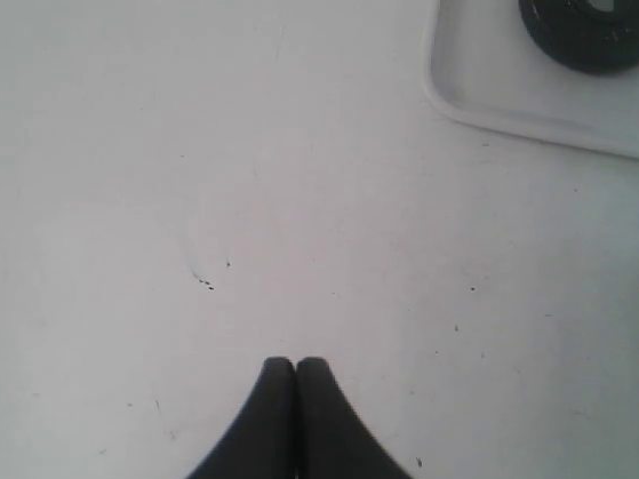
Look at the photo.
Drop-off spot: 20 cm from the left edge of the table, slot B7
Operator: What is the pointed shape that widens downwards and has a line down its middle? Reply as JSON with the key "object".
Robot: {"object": "gripper"}
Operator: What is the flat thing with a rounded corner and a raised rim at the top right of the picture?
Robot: It is a white tray, only partly in view.
Operator: Tell me how far the end effector's fingertips are from the tray at x=495, y=97. I need it in centimeters.
Robot: 28.1 centimeters
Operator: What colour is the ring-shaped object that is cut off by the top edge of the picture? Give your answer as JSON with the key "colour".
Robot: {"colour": "black"}
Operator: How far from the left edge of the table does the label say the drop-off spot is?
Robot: The label says it is 20 cm from the left edge of the table.
